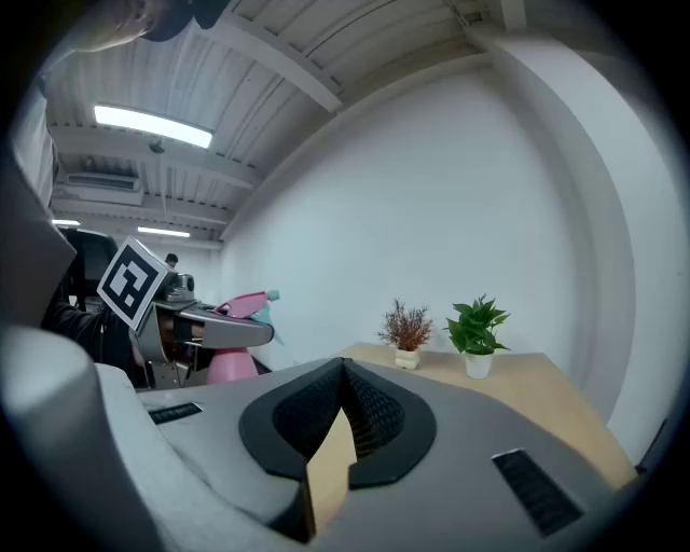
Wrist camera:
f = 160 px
Please report the distance between the lens and the surface at column 386, row 263.
Answer: approx. 37.9 inches
Report the depth value at the surface at column 216, row 342.
Answer: approx. 5.1 inches
How far does the surface at column 357, row 127 lie from the point of view of this shot?
Answer: approx. 44.6 inches
